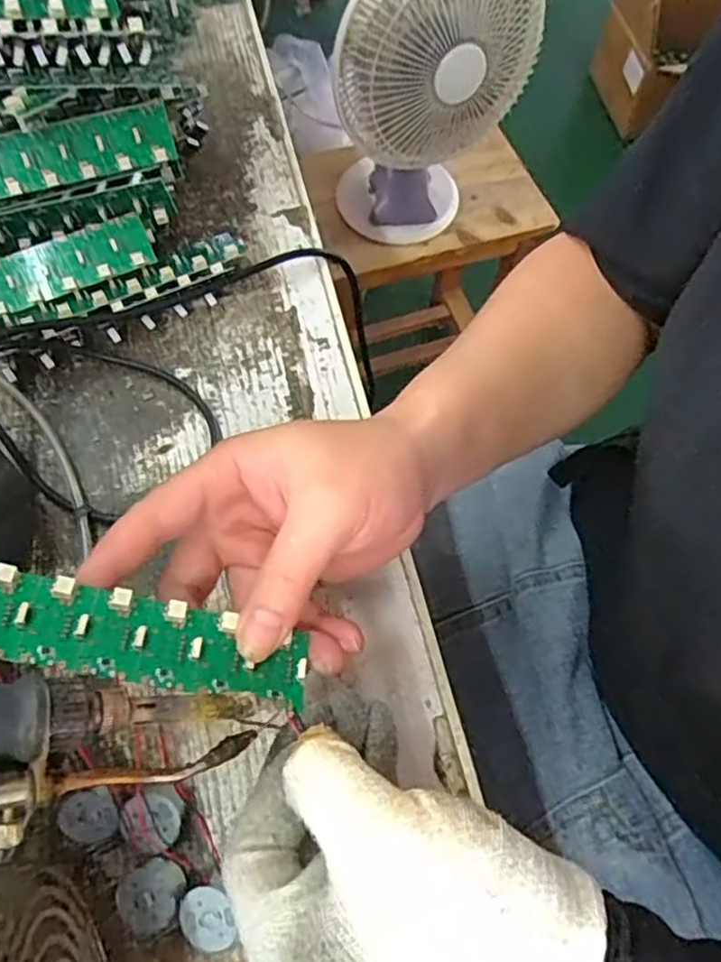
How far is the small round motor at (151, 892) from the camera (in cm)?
27.2
